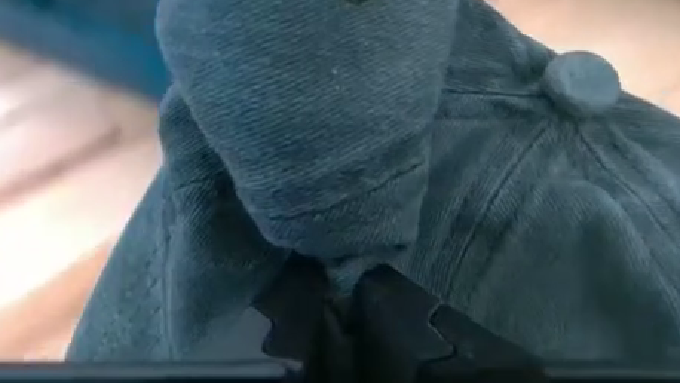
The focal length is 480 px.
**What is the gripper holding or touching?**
A blue-grey fabric cap

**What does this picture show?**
A close-up of black gripper jaws at a faded blue-grey fabric cap, with a blurred light wooden surface behind it.

**would the top button at (579, 79) be more than 0.7 centimetres across
Return JSON.**
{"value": true}

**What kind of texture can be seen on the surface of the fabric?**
Fine diagonal twill weave

